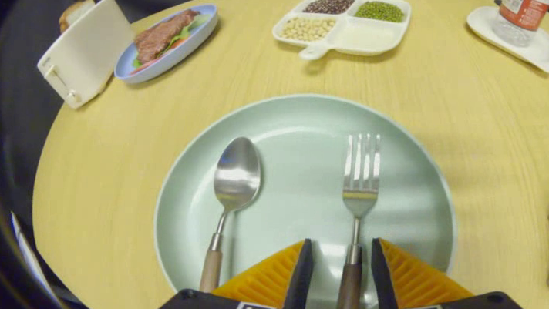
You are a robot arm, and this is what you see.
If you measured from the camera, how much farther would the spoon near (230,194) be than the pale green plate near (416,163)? approx. 0.039 m
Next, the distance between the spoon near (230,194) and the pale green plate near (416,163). approx. 0.128 m
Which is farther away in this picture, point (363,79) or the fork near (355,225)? point (363,79)
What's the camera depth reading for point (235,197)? approx. 0.172 m
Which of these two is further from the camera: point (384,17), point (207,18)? point (207,18)
